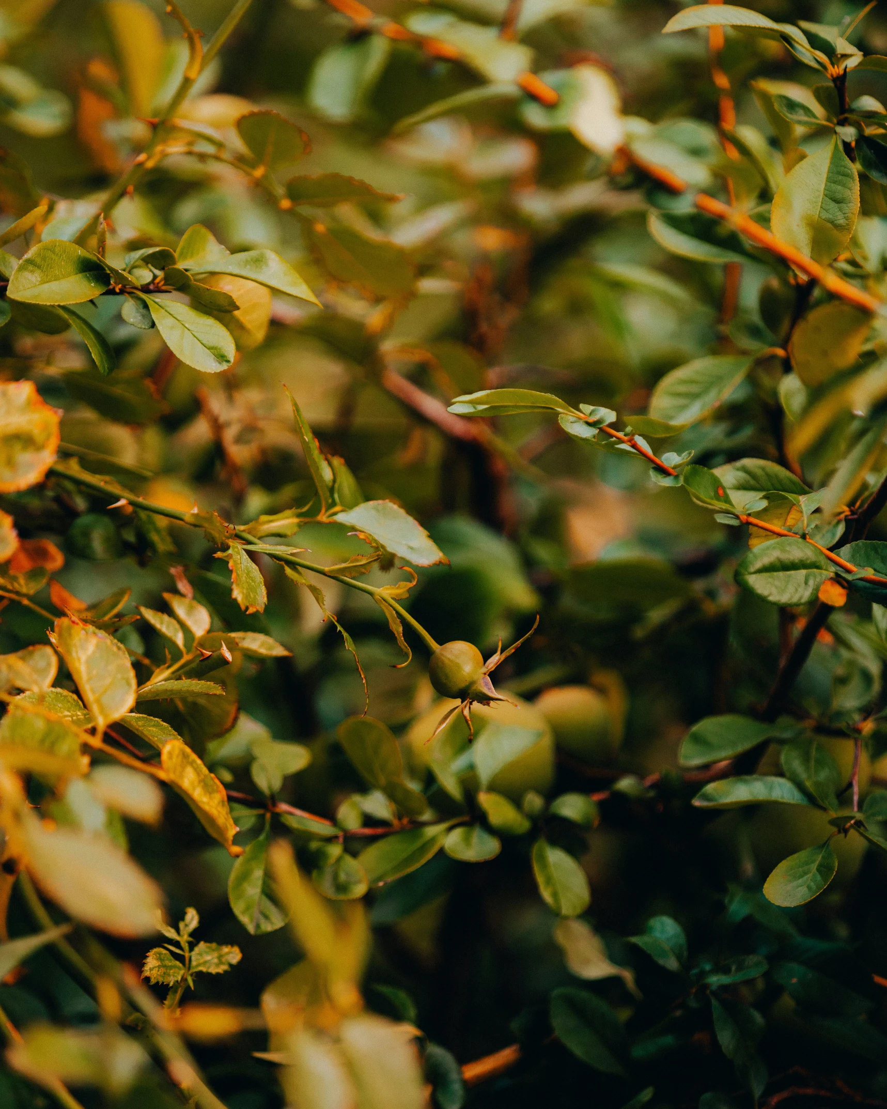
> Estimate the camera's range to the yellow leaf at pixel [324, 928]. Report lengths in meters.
Looks like 0.173m.
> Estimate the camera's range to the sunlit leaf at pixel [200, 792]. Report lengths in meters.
Looks like 0.206m.
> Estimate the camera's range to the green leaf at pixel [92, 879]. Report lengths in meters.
Looks like 0.162m.
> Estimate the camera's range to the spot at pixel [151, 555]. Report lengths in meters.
Looks like 0.278m.
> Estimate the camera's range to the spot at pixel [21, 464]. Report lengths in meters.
Looks like 0.195m.
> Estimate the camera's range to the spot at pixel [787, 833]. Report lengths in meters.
Looks like 0.299m.
